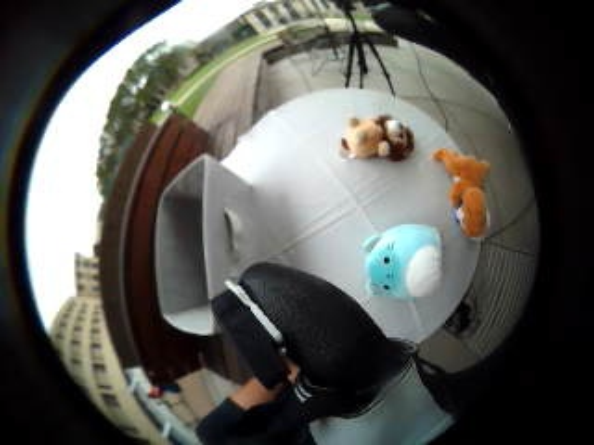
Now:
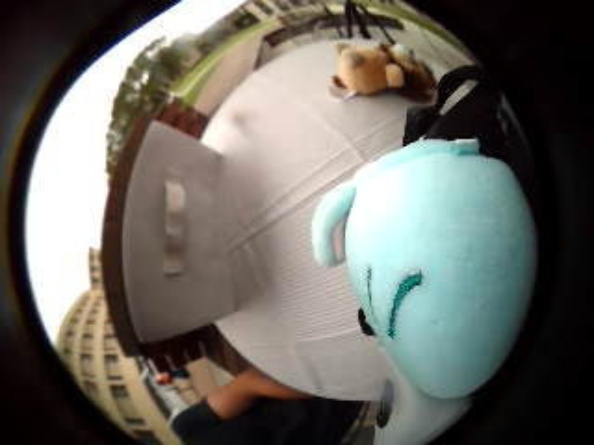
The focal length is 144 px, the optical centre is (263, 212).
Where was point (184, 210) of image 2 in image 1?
[239, 230]
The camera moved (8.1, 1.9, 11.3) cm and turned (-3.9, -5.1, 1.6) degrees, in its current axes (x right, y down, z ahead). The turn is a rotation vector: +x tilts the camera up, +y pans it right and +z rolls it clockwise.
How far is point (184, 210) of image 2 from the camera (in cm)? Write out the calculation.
In image 1: (239, 230)
Lens distortion: too large to triangulate
Estimated depth ≈ 17.2 cm
